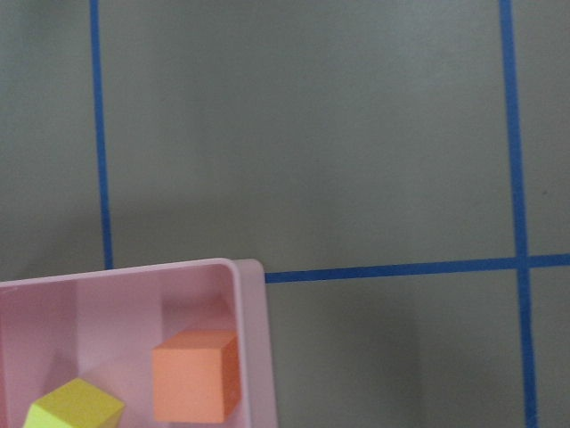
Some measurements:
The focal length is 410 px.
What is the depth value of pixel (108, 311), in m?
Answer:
0.405 m
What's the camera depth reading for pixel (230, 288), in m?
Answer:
0.387 m
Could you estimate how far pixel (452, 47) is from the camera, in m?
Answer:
0.368 m
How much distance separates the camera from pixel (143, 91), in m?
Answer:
0.412 m
